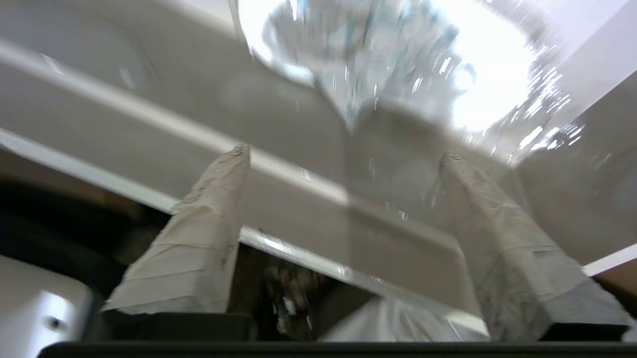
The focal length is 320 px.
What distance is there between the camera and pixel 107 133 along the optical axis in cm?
22.8

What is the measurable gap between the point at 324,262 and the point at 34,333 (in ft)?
0.653

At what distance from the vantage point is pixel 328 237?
0.804ft

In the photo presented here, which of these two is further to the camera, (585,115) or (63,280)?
(585,115)

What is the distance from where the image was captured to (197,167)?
0.783ft

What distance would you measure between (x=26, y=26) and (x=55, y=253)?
192 mm

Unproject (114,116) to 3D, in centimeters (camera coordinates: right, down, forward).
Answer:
(-15.5, -4.8, 23.9)

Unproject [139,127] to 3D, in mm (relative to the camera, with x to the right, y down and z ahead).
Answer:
(-137, -40, 241)

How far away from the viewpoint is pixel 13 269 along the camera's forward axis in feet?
0.729

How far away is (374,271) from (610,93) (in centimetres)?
29.0

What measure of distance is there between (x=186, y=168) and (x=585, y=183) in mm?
354

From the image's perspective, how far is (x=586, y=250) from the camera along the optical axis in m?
0.267

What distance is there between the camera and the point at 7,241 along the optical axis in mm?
251

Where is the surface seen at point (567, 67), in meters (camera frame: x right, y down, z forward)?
(0.229, -0.105, 0.291)

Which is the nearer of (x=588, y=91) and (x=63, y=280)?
(x=63, y=280)

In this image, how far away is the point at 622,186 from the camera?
0.266 meters

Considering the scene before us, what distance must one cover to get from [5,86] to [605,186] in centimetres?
48.5

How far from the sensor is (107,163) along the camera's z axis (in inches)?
8.46

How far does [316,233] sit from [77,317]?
0.184 m

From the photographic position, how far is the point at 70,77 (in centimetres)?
24.6

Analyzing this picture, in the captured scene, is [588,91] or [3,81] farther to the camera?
[588,91]
